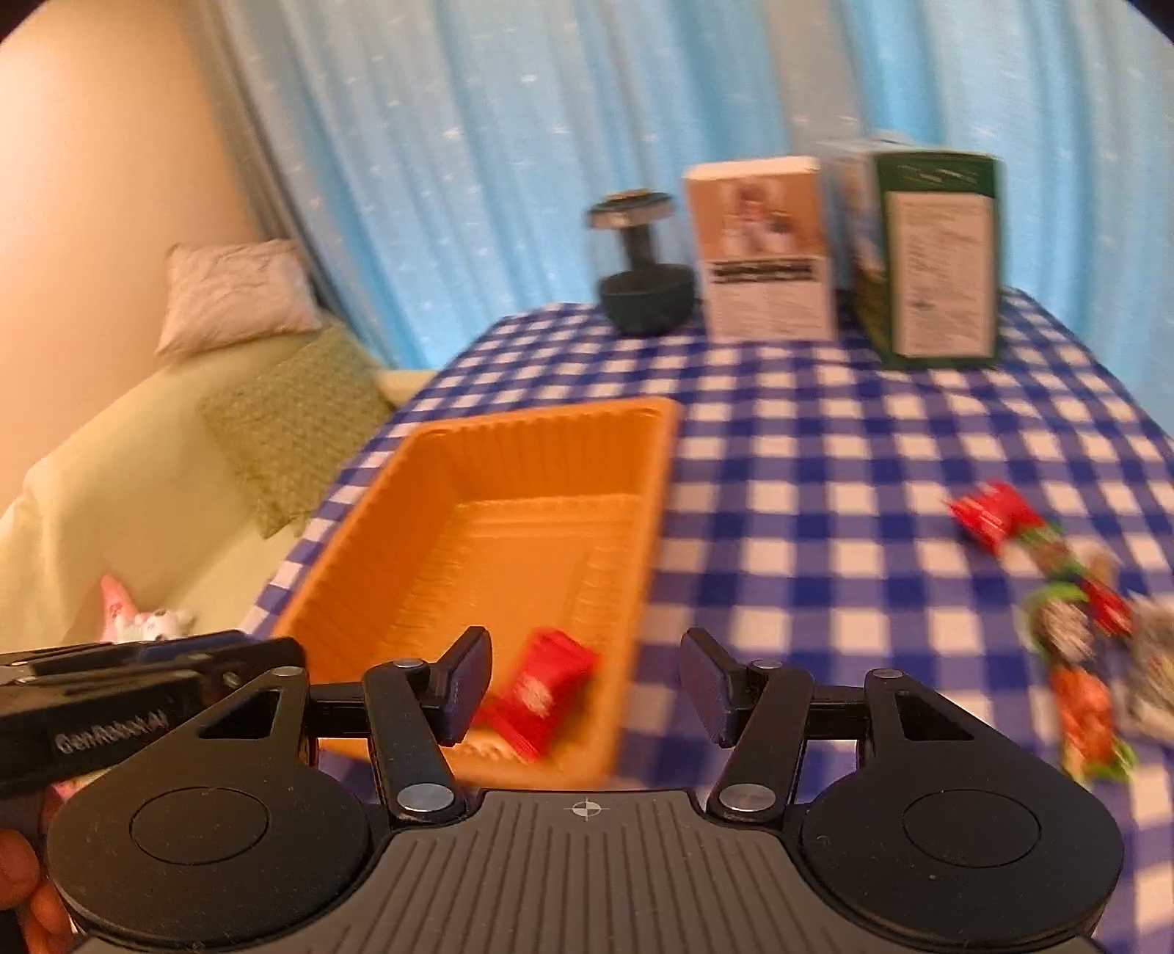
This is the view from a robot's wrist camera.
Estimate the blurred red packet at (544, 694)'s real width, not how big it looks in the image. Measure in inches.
Around 1.3in.
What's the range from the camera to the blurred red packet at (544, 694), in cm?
Around 26.1cm.
